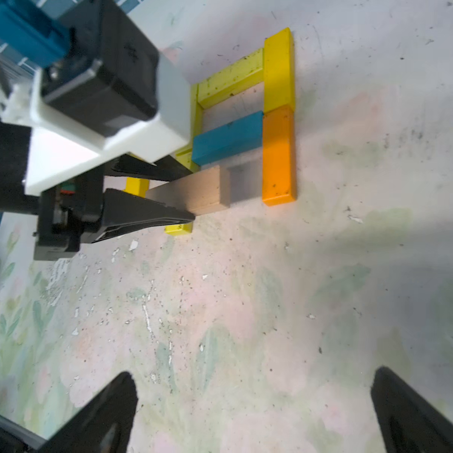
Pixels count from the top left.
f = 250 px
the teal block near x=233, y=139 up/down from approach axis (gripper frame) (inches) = 2.0 up
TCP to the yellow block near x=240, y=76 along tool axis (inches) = 10.6
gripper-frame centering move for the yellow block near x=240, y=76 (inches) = 0.4 left, 4.3 up
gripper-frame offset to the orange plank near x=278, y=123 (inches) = 1.1 right, 2.7 up, 7.9 forward
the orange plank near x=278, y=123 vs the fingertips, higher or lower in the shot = higher
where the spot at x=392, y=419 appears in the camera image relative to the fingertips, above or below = below
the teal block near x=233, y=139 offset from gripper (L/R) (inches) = 0.7 left
